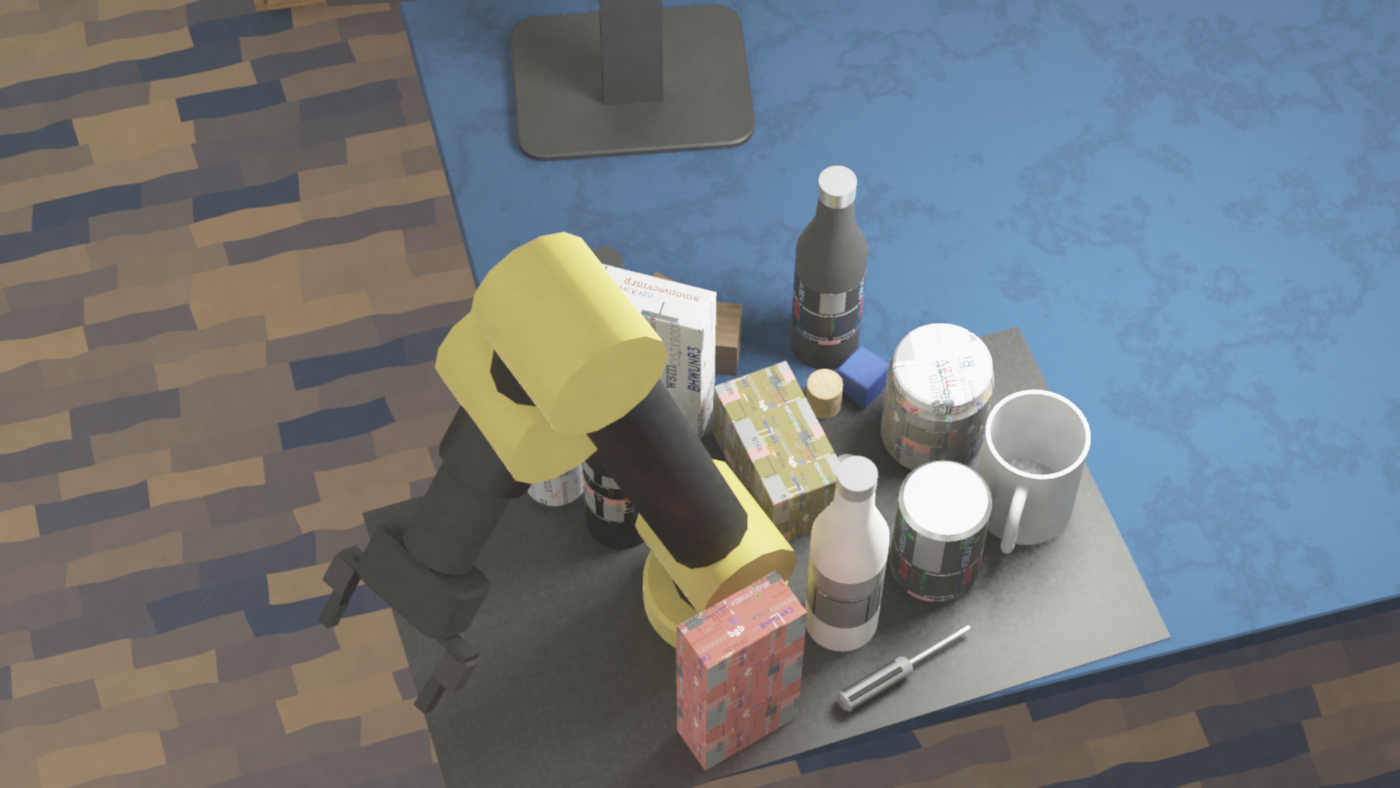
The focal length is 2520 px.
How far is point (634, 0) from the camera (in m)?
2.215
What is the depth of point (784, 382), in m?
2.092
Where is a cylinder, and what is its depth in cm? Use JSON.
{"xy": [824, 393], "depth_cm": 213.5}
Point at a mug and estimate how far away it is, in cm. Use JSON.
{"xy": [1033, 448], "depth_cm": 211.7}
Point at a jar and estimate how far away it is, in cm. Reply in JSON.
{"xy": [937, 396], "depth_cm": 204.2}
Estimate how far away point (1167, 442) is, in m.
2.150
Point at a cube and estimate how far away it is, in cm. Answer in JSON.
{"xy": [863, 376], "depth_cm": 214.4}
